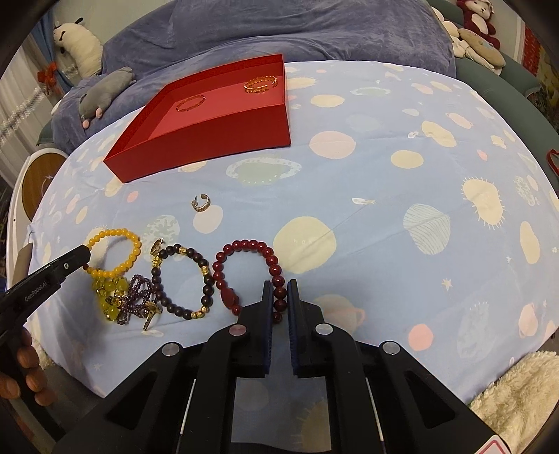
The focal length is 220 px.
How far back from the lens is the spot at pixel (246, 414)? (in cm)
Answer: Maybe 10.3 centimetres.
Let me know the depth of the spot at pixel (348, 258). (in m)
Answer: Close to 0.145 metres.
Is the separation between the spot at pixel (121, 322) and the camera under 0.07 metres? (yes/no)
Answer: No
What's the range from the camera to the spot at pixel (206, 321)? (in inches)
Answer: The depth is 5.4 inches.
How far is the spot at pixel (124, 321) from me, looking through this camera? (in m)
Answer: 0.139 metres or so.
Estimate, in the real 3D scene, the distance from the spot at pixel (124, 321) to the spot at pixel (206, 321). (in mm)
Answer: That's roughly 82 millimetres.
